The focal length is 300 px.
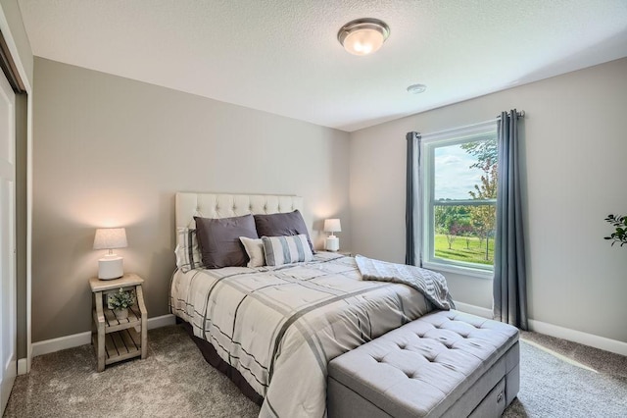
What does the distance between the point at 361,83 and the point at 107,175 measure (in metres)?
2.52

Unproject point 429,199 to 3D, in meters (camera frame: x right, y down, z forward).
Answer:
(1.51, -0.12, 3.86)

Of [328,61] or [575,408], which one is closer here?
[575,408]

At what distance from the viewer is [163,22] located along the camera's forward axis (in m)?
1.96

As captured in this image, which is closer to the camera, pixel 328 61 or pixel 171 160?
pixel 328 61

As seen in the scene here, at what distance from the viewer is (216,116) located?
10.9ft

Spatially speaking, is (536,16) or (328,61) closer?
(536,16)

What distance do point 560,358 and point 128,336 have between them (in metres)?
3.56

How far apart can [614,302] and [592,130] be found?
4.79 ft

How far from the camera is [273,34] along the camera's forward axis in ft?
6.88

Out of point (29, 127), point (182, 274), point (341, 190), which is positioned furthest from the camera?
point (341, 190)

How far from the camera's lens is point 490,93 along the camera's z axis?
317 centimetres

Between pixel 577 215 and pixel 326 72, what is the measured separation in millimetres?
2571

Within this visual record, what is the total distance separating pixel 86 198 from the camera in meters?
2.57

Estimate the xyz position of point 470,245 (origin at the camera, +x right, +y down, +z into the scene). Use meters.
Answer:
(1.85, 0.43, 3.49)

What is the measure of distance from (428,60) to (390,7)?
801mm

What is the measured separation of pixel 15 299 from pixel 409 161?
3906 mm

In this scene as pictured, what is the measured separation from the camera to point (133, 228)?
280 centimetres

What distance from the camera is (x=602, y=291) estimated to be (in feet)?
8.27

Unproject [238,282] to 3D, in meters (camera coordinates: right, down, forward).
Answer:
(-0.55, 0.54, 2.20)

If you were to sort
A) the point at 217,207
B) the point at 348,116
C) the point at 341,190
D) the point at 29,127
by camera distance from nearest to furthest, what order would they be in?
the point at 29,127 → the point at 217,207 → the point at 348,116 → the point at 341,190

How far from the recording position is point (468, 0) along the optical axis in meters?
1.75

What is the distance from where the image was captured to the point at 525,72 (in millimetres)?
2662
